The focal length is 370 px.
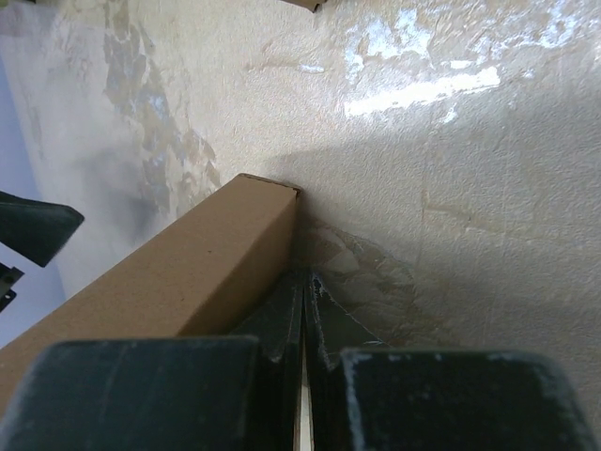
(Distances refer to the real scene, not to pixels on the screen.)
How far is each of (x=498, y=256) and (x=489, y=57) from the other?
49 millimetres

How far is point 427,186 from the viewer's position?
0.348ft

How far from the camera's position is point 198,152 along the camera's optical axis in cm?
19.8

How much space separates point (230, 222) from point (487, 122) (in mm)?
80

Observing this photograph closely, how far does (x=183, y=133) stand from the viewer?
0.205 meters

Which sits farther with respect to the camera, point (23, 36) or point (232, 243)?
point (23, 36)

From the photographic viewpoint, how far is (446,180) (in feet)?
0.334

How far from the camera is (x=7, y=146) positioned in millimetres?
628

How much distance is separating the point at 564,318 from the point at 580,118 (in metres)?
0.046

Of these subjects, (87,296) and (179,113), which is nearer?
(87,296)

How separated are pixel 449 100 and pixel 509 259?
0.145ft

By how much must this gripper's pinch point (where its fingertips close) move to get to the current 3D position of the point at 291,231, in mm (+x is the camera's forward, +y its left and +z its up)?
(1, 5, 18)

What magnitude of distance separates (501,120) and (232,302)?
0.084 metres

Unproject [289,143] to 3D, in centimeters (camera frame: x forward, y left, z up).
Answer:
(14.4, 0.7, 3.4)

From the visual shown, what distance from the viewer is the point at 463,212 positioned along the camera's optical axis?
100 mm

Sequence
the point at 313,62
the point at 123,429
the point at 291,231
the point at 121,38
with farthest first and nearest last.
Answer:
1. the point at 121,38
2. the point at 291,231
3. the point at 313,62
4. the point at 123,429

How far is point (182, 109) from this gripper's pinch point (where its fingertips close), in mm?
119

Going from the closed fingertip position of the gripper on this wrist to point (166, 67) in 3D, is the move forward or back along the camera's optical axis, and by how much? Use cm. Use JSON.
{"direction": "forward", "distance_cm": 5.3}

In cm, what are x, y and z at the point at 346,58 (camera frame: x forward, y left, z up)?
(11.6, -1.2, 5.4)

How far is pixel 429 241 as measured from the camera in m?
0.110

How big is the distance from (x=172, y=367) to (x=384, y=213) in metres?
0.096

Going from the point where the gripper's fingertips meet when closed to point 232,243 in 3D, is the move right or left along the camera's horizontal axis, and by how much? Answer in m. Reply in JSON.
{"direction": "left", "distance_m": 0.021}

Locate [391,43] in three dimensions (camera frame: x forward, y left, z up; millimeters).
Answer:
(104, -24, 53)

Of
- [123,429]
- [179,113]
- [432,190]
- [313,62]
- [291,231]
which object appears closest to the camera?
[123,429]

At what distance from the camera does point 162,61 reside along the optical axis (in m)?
0.204

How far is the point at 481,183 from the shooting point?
0.312 feet

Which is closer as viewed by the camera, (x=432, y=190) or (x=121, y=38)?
(x=432, y=190)
